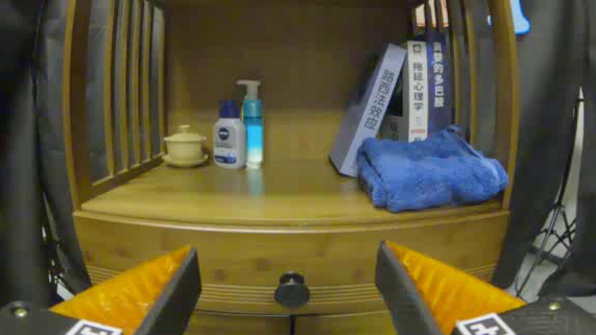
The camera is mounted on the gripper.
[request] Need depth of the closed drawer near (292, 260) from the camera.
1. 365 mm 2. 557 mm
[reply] 1
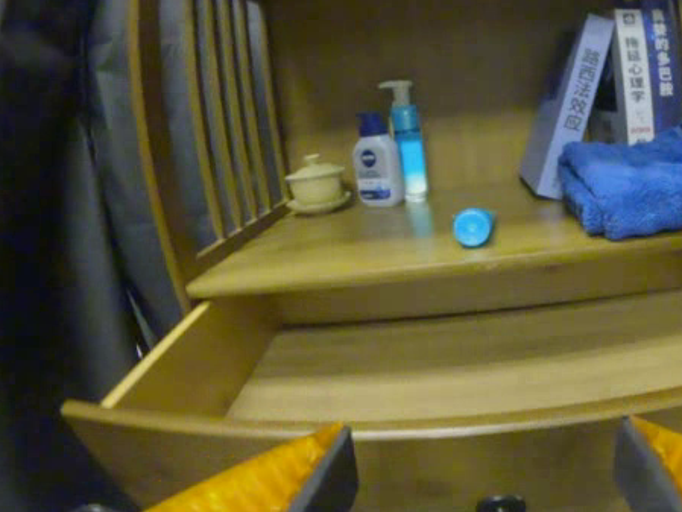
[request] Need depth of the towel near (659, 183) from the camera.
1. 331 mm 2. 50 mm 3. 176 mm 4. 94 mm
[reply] 1
